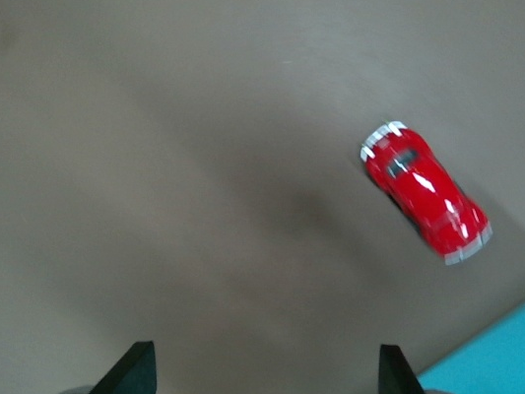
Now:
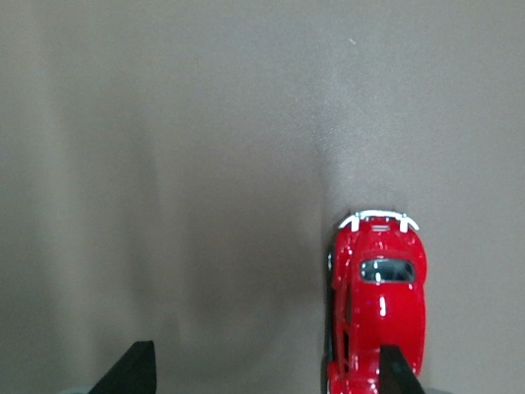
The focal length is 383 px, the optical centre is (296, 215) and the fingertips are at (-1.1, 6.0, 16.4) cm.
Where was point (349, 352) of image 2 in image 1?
[420, 219]
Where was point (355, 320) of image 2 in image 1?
[409, 200]
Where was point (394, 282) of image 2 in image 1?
[413, 165]
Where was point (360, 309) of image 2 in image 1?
[408, 192]
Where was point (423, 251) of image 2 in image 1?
[418, 136]
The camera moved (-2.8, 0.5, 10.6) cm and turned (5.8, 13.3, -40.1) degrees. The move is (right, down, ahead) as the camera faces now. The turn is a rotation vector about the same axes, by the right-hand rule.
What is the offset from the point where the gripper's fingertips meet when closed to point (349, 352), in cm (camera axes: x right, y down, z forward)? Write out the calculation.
Match in image 1: (420, 219)
Lens distortion: small
Corrected for the turn = (420, 219) rotated by (-5.8, -13.3, 40.1) degrees = (292, 302)
Parallax in x = 292 - 349 = -57 px
Pixels from centre = 292 - 296 = -4 px
Depth = (focal length * move right - pixels from centre * move ahead) / parallax = (383 * (-2.8) - (-4) * 10.6) / (-57) = (-1072.4 - (-42.4)) / (-57) = -1030 / (-57) = 18.1 cm
Right of the camera = (x - centre x) * depth / focal length = (349 - 296) * 18.1 / 383 = 2.5 cm
Down from the camera = (y - centre y) * depth / focal length = (352 - 215) * 18.1 / 383 = 6.5 cm
Offset = (right, down, depth) - fingertips = (2.5, 6.5, 18.1) - (-1.1, 6.0, 16.4) = (3.6, 0.5, 1.7) cm
Would closing now pinch that exact spot? no
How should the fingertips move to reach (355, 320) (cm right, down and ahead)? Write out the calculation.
Match in image 1: (409, 200)
Lens distortion: small
Corrected for the turn = (409, 200) rotated by (-5.8, -13.3, 40.1) degrees = (295, 281)
Parallax in x = 295 - 355 = -60 px
Pixels from centre = 295 - 296 = -1 px
Depth = (focal length * move right - pixels from centre * move ahead) / parallax = (383 * (-2.8) - (-1) * 10.6) / (-60) = (-1072.4 - (-10.6)) / (-60) = -1061.8 / (-60) = 17.7 cm
Right of the camera = (x - centre x) * depth / focal length = (355 - 296) * 17.7 / 383 = 2.7 cm
Down from the camera = (y - centre y) * depth / focal length = (320 - 215) * 17.7 / 383 = 4.9 cm
Offset = (right, down, depth) - fingertips = (2.7, 4.9, 17.7) - (-1.1, 6.0, 16.4) = (3.8, -1.1, 1.3) cm
Would closing now pinch that exact spot? maybe
